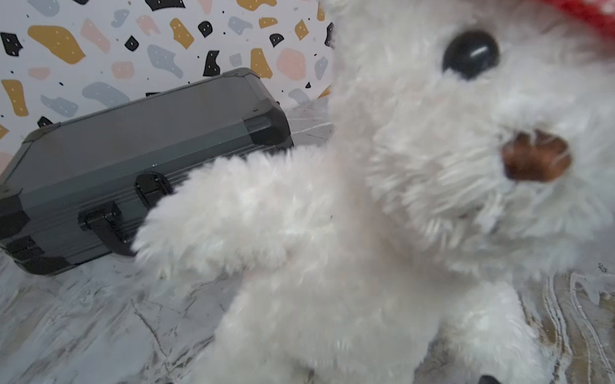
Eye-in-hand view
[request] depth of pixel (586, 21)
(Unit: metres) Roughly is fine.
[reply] 0.07 metres
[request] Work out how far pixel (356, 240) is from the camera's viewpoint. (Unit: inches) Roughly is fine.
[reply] 5 inches
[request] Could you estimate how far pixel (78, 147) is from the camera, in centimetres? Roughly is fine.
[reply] 42 centimetres
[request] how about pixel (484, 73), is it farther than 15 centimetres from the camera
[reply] no
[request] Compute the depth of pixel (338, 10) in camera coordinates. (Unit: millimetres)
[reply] 113 millimetres
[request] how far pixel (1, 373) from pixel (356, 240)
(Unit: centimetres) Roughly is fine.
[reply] 39 centimetres
